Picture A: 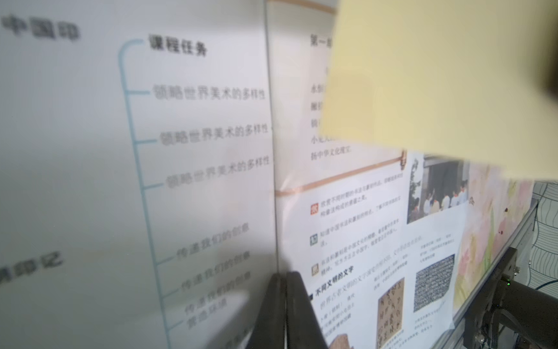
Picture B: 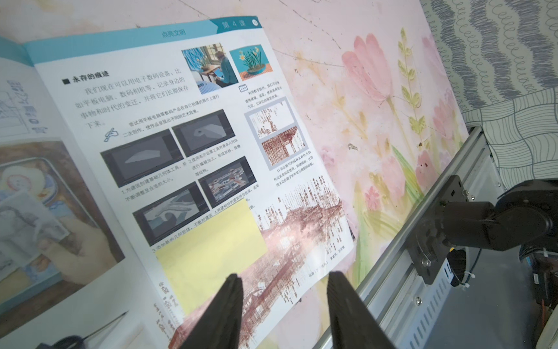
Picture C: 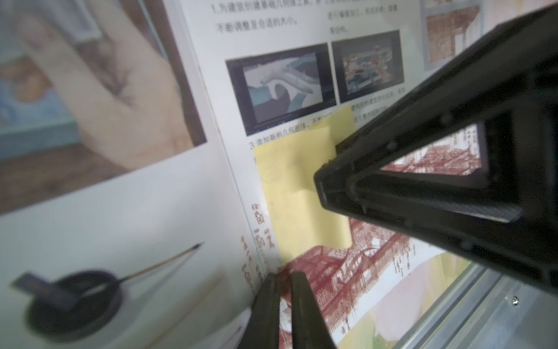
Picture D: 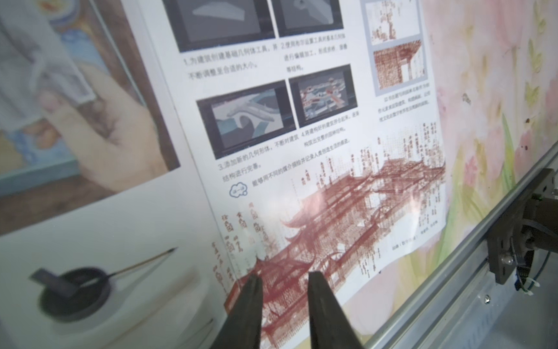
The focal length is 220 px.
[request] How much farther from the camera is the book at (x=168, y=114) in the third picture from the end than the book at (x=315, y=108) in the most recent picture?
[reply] 5.2 centimetres
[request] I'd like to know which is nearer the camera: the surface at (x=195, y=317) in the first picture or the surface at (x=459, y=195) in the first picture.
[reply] the surface at (x=195, y=317) in the first picture
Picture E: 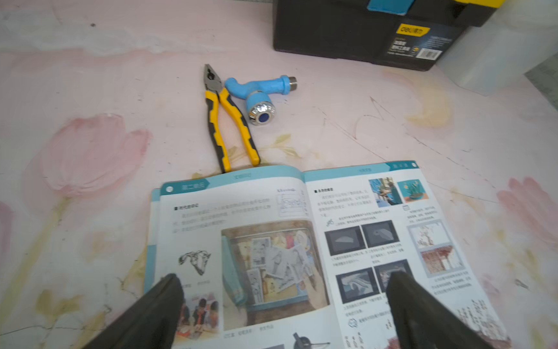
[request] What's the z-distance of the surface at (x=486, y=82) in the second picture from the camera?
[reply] around 42.6 centimetres
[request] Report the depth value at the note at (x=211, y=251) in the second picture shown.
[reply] around 17.9 centimetres
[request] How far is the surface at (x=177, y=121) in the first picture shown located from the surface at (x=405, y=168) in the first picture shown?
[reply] around 12.7 centimetres
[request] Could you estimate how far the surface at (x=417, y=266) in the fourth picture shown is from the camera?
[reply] around 18.8 centimetres
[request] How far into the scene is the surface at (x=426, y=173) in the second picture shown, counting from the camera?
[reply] around 34.0 centimetres
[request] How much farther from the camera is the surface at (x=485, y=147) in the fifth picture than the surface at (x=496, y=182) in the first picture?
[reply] 9.8 centimetres
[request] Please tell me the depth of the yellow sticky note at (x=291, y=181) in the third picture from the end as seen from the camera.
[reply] around 9.0 centimetres
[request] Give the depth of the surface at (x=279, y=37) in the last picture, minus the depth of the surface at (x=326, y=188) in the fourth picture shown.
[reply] 22.6 centimetres
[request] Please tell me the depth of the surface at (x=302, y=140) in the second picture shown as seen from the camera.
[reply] around 22.9 centimetres
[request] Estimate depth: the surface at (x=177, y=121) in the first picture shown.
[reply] around 6.4 centimetres
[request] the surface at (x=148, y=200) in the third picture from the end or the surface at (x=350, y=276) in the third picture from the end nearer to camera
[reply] the surface at (x=148, y=200) in the third picture from the end
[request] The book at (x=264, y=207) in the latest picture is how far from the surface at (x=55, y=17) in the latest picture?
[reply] around 44.7 centimetres
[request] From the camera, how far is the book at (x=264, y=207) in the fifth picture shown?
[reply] around 25.9 centimetres
